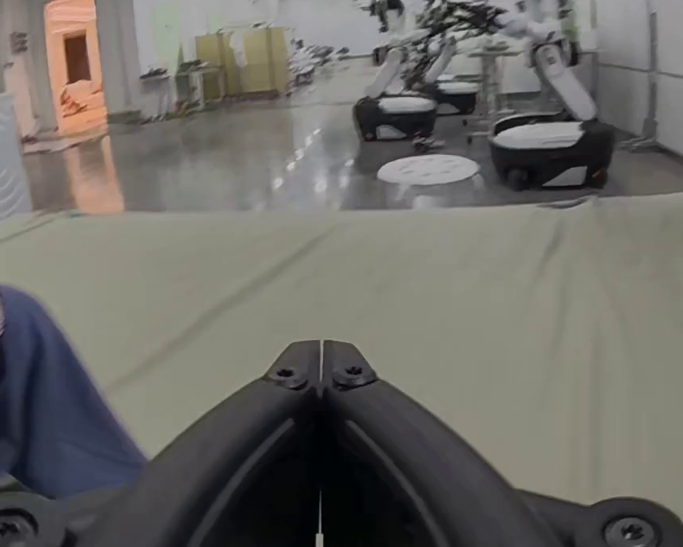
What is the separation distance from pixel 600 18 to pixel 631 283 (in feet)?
12.129

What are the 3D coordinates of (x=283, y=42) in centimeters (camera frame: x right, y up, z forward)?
(-95.8, 374.8, 670.7)

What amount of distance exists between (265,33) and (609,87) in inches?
218.24

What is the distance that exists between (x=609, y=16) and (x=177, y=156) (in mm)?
4232

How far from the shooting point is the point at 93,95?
6.533 metres

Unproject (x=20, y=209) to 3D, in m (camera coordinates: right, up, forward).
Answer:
(-2.149, 0.303, 2.539)

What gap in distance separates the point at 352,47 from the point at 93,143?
174.57 inches

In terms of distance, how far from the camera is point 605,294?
2.002 feet

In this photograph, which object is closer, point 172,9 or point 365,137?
point 365,137

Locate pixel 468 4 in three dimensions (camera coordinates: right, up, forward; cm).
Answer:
(64.9, 128.9, 189.6)

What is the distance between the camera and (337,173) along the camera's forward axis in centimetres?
316.9

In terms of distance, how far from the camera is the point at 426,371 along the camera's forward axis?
20.78 inches

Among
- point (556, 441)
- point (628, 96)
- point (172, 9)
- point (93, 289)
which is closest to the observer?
point (556, 441)

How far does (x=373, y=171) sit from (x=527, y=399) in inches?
109.35

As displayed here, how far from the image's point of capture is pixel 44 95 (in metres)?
6.322

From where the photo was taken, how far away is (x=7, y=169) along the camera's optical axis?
2363 millimetres

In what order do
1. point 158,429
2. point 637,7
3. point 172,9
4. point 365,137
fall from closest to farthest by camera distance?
1. point 158,429
2. point 637,7
3. point 365,137
4. point 172,9

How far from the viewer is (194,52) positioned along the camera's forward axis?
23.238 feet

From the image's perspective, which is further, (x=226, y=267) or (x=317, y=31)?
(x=317, y=31)

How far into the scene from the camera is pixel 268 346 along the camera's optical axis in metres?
0.594

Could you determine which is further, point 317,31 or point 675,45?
point 317,31

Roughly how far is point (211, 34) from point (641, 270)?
310.89 inches

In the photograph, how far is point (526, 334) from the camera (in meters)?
0.562
